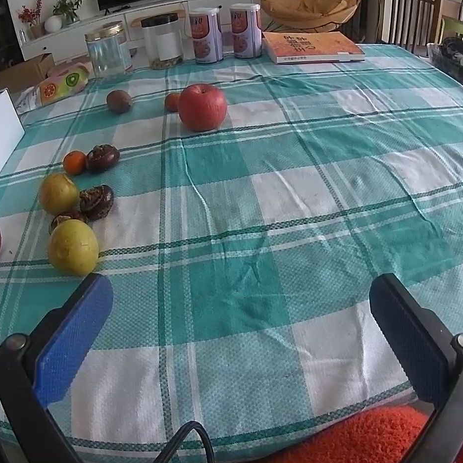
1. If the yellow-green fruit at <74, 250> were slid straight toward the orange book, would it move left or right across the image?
Right
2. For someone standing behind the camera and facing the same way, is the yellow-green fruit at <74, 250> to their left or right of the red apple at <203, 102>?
Left
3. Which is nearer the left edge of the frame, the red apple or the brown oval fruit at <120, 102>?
The brown oval fruit
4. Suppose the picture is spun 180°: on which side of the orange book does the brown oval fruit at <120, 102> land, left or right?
Right
